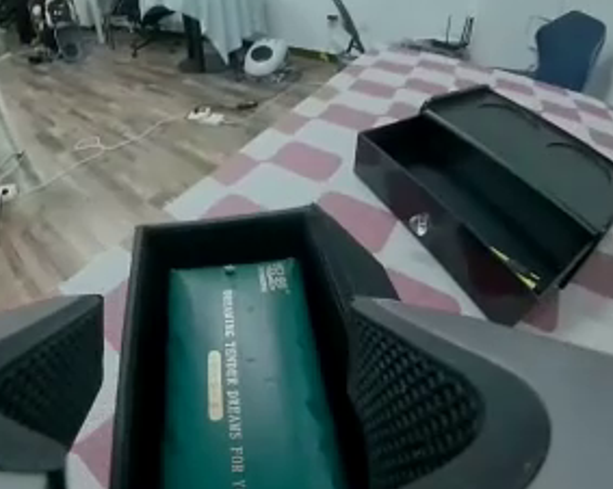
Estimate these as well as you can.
How far is pixel x=159, y=115 located from the container at x=226, y=234 (cm)?
Answer:
214.4 cm
I'd like to know which is nearer the camera: pixel x=1, y=83 or the container at x=226, y=234.
Answer:
the container at x=226, y=234
In three-dimensional space, how far apart are pixel x=488, y=7 and pixel x=1, y=83 (cm)?
Answer:
455.1 cm
Please compare pixel x=328, y=200 and pixel x=7, y=20 and say which is nearer to the camera.
Answer:
pixel x=328, y=200
what is distance of pixel x=388, y=169 to the camera
Answer in cm.
Answer:
33.9 cm
Between pixel x=527, y=197 and pixel x=488, y=7, which is nearer the lens?
Answer:
pixel x=527, y=197
In this image, is pixel x=159, y=115 over 300 cm away from the camera? (Y/N)
Answer:
N
